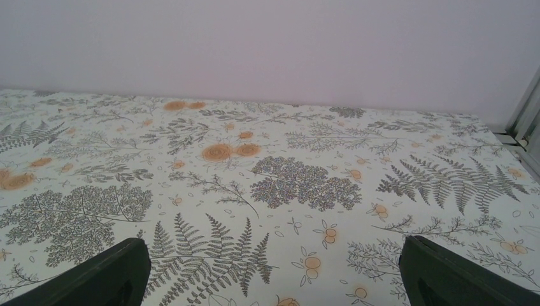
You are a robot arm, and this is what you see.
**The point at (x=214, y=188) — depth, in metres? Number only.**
0.308

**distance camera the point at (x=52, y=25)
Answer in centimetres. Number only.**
48.6

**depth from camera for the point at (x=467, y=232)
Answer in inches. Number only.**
9.8

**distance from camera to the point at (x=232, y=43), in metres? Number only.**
0.443

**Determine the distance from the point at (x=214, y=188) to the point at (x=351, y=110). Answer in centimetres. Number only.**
26.7

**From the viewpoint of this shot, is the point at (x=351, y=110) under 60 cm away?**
Yep

